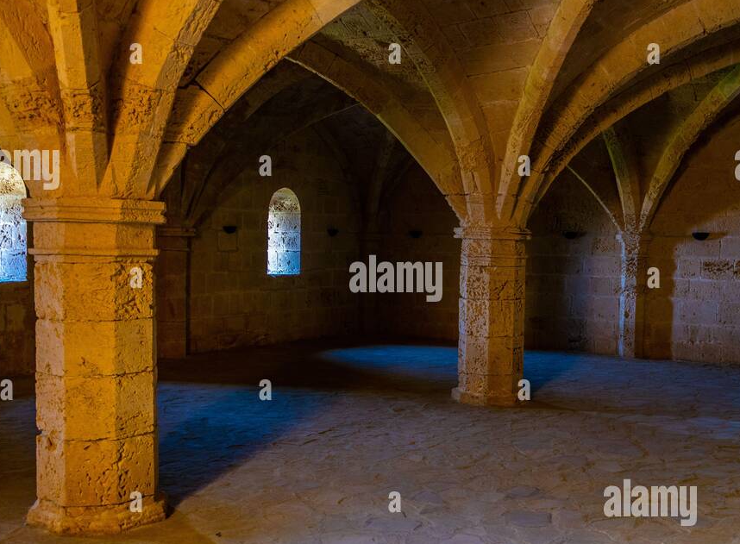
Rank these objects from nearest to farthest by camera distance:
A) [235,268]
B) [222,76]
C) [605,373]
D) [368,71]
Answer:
[222,76]
[368,71]
[605,373]
[235,268]

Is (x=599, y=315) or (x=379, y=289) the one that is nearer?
(x=599, y=315)

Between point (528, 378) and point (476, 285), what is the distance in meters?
2.00

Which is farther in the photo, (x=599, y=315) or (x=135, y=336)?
(x=599, y=315)

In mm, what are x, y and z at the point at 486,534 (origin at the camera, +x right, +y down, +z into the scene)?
(577, 1294, 4118)

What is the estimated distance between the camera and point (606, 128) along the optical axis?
26.0 ft

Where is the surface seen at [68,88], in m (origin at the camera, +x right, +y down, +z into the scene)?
(-1.37, -0.83, 3.97)

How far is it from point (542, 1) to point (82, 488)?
441 centimetres

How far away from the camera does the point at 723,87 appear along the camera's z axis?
30.3ft

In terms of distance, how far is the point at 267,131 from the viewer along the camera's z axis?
35.2 ft

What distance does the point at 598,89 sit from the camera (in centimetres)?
696

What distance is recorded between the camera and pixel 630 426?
661 cm

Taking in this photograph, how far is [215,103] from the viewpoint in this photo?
4580mm

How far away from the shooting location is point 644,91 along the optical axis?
788 centimetres

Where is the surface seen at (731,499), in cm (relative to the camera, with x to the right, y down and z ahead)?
(204, 128, 468)

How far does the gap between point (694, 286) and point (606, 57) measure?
15.7 feet

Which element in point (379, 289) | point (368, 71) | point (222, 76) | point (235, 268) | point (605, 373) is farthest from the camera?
point (379, 289)

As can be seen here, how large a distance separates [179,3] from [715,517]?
3.72 meters

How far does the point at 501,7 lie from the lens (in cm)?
624

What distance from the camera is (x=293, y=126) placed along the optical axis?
10.8m

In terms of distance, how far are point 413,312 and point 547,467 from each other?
7999mm

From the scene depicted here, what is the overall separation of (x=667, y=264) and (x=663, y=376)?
2038 millimetres

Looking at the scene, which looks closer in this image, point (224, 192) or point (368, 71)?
point (368, 71)
